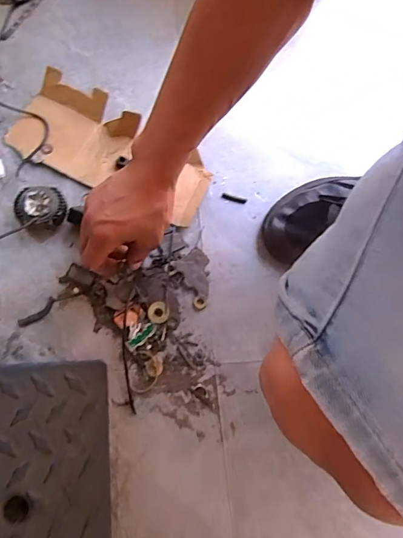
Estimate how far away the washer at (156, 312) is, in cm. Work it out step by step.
Edge pixels: (158, 301), (158, 324)
Physical size ≈ 3.0 cm
Apparent size = 324 − 301 = 23 px
Focal length ≈ 420 px
Distance = focal length × physical size ÷ apparent size = 420 × 3.0 ÷ 23 = 54.8 cm
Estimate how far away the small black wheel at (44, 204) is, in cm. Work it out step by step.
Edge pixels: (13, 206), (67, 206)
Physical size ≈ 7.4 cm
Apparent size = 67 − 13 = 54 px
Distance = focal length × physical size ÷ apparent size = 420 × 7.4 ÷ 54 = 57.6 cm
